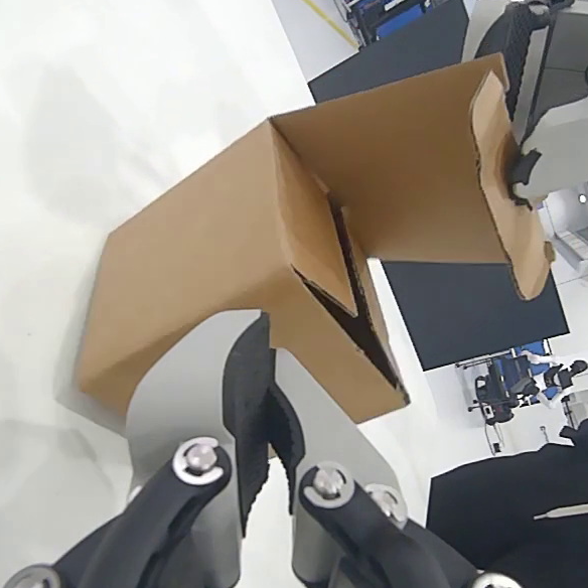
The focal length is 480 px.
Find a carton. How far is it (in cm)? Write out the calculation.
Location: (402, 168)
Edge pixels: (82, 335), (531, 208)
Size in the image = √((531 − 82)² + (335 − 208)²) = 467 px
True size ≈ 15.3 cm
Depth = focal length × true size / size in the image = 480 × 15.3 / 467 = 15.7 cm
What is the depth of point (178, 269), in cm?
15.7
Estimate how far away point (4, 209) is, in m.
0.162
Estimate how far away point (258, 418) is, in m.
0.110
